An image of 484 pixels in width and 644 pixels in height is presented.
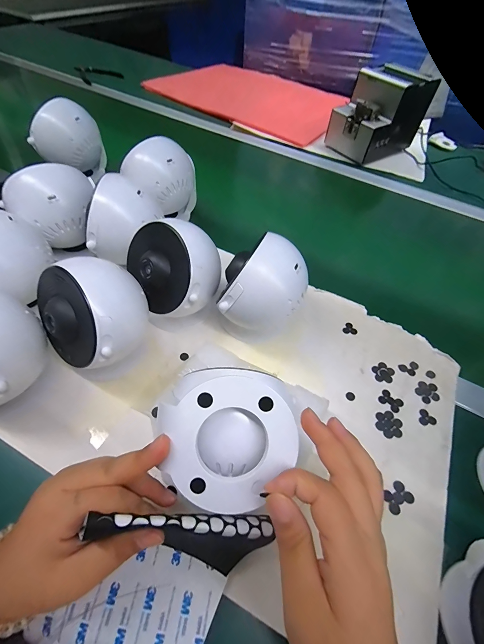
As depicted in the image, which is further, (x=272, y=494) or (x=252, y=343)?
(x=252, y=343)

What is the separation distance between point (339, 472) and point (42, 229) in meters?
0.407

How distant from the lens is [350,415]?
32.2 centimetres

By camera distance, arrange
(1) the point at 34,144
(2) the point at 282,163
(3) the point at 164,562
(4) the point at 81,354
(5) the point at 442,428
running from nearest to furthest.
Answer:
(3) the point at 164,562
(4) the point at 81,354
(5) the point at 442,428
(1) the point at 34,144
(2) the point at 282,163

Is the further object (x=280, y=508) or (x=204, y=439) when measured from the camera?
(x=204, y=439)

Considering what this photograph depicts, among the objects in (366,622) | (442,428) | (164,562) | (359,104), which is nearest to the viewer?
(366,622)

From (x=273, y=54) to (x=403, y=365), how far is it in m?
1.108

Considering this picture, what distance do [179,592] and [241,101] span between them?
4.037ft

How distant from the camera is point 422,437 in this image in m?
0.316

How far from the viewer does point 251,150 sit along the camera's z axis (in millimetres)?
1024

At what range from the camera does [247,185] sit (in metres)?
1.132

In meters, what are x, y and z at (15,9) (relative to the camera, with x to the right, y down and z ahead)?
(-1.055, -1.456, 1.357)

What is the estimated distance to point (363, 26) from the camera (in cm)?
80.4

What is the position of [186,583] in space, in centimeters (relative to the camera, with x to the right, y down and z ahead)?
(-4.2, 20.1, 22.4)

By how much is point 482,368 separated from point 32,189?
1056 millimetres

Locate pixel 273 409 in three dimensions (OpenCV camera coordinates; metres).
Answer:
(0.021, 0.058, 0.193)

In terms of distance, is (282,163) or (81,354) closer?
(81,354)

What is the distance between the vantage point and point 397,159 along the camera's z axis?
70.7cm

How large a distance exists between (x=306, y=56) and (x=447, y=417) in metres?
1.115

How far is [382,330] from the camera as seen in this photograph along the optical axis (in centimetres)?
39.0

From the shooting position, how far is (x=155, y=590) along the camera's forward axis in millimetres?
221

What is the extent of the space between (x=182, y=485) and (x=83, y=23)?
2246 mm

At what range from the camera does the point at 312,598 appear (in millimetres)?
146
